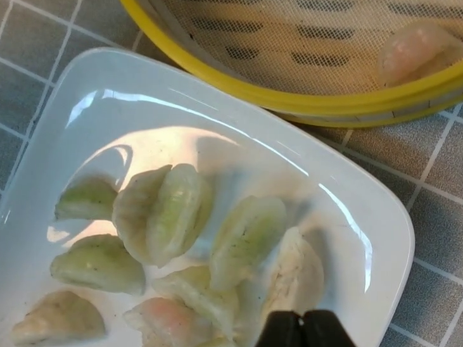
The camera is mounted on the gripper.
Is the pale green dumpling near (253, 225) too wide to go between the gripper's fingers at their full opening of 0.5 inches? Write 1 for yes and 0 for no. 1
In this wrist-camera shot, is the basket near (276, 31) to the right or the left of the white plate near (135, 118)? right
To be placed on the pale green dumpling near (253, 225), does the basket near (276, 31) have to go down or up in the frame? down
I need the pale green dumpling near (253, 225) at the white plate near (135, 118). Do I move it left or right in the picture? left
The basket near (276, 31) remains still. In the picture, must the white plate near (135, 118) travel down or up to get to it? up
